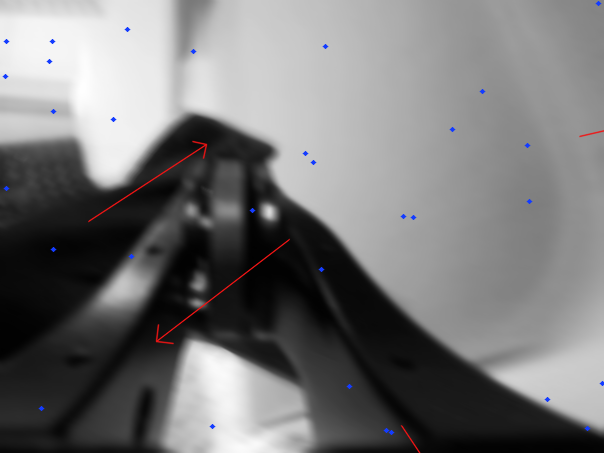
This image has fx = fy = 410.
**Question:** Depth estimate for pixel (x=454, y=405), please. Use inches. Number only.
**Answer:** 2.1

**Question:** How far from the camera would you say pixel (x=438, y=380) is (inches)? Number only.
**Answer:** 2.3

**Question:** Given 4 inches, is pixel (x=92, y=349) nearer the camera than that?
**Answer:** yep

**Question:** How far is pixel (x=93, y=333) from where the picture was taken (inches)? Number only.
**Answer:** 2.3

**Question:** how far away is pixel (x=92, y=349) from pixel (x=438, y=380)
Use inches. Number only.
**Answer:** 1.9

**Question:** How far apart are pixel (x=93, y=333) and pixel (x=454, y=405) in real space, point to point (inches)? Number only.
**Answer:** 2.0

